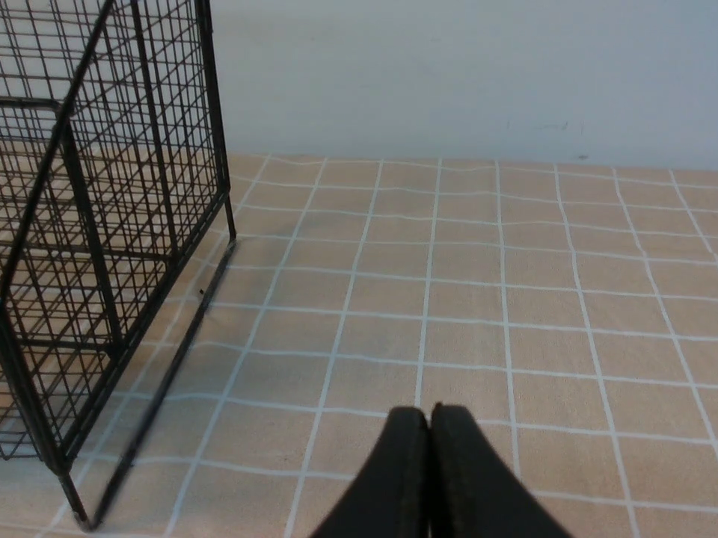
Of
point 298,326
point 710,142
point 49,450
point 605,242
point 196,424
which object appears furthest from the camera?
point 710,142

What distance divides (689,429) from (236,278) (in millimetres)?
286

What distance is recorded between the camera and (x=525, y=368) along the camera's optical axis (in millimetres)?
374

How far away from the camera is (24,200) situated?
54.8 centimetres

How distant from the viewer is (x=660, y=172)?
0.577 meters

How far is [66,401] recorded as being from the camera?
1.090ft

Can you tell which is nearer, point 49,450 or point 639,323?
point 49,450

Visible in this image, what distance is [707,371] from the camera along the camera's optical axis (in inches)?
14.41

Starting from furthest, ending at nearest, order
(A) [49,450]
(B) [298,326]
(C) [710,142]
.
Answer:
1. (C) [710,142]
2. (B) [298,326]
3. (A) [49,450]

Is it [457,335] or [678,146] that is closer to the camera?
[457,335]

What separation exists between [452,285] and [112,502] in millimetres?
236

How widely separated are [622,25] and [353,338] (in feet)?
1.143

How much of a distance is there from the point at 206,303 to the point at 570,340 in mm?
224

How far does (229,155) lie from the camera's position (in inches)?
24.60

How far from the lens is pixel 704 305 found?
0.418 metres

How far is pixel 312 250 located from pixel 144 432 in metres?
0.184

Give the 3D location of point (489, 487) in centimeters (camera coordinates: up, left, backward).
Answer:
(-2.8, -1.7, -8.5)

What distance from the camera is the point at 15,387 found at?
0.803 ft

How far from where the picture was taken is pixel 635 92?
0.567 m

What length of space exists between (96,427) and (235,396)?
0.221 ft

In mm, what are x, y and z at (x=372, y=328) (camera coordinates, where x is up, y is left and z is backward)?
(-36, -8, -408)

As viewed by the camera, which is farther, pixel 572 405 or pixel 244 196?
pixel 244 196

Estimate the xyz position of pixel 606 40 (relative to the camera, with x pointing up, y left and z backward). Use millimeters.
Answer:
(187, -202, -547)
